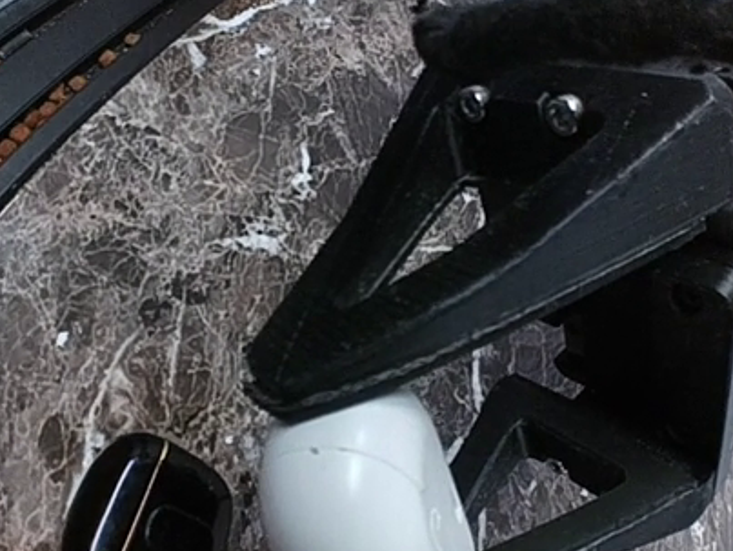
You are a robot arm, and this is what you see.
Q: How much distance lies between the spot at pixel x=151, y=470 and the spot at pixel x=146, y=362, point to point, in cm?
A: approx. 4.5 centimetres
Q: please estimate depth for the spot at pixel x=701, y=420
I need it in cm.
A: approx. 12.4 centimetres
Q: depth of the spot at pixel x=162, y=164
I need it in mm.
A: approx. 225 millimetres
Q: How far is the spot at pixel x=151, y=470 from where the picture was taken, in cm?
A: approx. 15.5 centimetres
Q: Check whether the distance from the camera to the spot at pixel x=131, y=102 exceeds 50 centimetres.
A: no
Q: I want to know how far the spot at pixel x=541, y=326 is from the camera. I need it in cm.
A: approx. 34.9 centimetres
